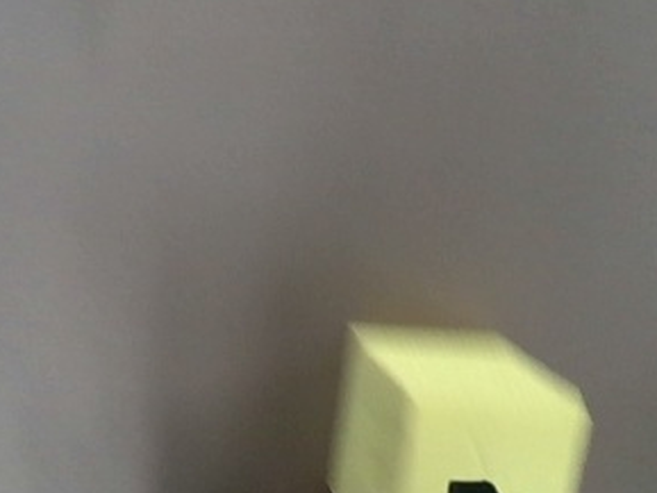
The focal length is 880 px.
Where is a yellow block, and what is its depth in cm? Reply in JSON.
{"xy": [446, 407], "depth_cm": 26.6}
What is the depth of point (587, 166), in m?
0.33
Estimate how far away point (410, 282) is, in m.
0.33
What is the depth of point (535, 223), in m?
0.33
